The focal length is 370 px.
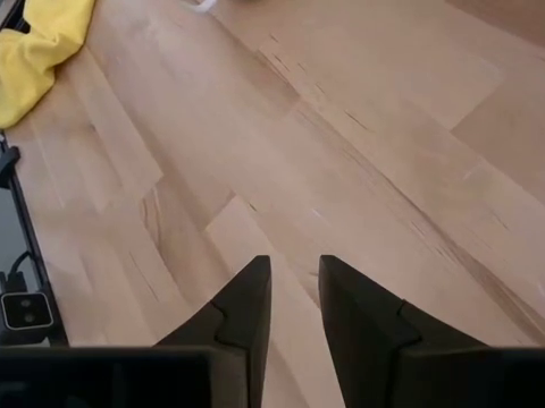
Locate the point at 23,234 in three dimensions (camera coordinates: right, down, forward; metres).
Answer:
(-0.318, 0.038, 0.460)

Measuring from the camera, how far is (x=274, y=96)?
308 mm

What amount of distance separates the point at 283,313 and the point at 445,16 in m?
0.233

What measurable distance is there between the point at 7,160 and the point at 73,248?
217mm

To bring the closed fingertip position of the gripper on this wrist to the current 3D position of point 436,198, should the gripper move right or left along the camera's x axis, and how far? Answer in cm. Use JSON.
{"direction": "right", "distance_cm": 9.3}

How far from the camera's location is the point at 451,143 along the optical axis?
23.1 centimetres

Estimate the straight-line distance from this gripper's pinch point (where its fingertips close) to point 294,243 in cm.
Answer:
16.1

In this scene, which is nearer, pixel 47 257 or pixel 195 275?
pixel 195 275

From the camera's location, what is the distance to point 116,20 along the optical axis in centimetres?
45.9

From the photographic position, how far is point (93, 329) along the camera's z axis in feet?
1.169

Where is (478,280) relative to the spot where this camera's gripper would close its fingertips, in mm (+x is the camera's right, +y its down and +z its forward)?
(108, 24, 99)

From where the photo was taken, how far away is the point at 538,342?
18.9 cm

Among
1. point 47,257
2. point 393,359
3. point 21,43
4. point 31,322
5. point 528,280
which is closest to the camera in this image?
point 393,359

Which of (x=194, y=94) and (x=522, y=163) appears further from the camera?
(x=194, y=94)

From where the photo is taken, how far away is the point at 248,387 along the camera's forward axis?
0.212ft

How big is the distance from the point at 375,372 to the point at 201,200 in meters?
0.269

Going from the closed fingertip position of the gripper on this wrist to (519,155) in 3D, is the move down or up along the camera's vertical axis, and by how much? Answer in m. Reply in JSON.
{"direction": "up", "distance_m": 0.047}

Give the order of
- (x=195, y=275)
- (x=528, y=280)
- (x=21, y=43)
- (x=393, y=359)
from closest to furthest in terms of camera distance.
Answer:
(x=393, y=359) < (x=528, y=280) < (x=195, y=275) < (x=21, y=43)

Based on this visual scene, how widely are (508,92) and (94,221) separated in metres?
0.384

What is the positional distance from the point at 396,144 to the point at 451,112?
0.038 metres

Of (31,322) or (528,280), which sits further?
(31,322)

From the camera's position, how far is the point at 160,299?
1.056 ft

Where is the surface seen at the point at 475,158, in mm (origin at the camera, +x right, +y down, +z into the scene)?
(122, -28, 222)

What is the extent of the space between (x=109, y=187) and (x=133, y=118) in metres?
0.080

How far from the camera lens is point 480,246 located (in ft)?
0.692

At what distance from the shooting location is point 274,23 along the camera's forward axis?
326mm

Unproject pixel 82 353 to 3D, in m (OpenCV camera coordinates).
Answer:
(-0.018, 0.014, 0.035)
